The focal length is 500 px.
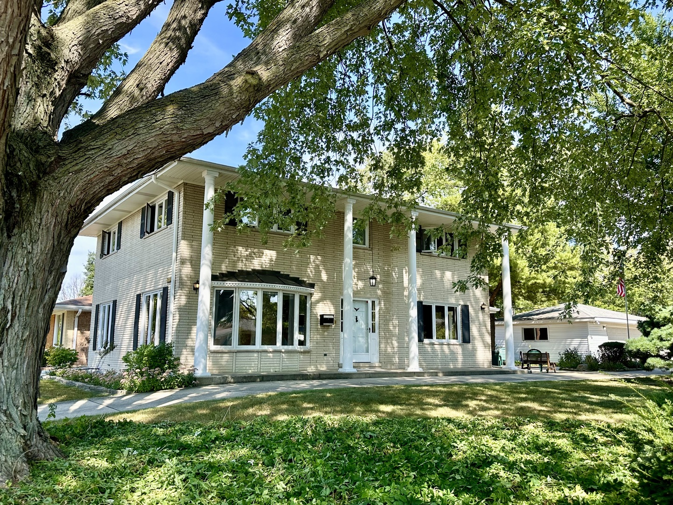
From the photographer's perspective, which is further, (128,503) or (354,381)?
(354,381)

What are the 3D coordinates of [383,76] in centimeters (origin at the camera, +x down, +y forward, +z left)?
(-326, 936, -87)

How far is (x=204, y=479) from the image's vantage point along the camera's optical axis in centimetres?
378

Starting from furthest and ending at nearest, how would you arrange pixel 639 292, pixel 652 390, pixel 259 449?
pixel 639 292
pixel 652 390
pixel 259 449

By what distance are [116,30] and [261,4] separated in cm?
532

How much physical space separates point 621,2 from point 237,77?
5471 millimetres

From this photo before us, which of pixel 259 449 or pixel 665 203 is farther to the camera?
pixel 665 203

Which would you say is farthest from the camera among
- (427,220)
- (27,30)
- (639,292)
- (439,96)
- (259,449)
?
(639,292)

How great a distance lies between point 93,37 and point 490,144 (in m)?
6.54

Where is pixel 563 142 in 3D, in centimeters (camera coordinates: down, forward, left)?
(-184, 848, -381)

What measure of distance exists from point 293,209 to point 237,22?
3.85m

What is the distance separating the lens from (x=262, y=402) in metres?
8.59

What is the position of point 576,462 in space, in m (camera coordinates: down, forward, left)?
(1.68, 4.05, -1.92)

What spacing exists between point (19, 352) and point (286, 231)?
12151 mm

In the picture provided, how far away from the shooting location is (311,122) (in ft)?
31.2

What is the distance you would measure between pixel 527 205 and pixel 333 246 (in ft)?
26.9

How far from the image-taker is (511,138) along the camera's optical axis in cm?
877

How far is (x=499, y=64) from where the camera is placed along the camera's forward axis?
25.4ft

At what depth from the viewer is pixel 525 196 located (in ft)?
32.4

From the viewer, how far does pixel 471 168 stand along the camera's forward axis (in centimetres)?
891

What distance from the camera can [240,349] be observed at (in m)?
14.1

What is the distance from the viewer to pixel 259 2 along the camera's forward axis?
9.53 metres

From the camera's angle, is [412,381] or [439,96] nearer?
[439,96]
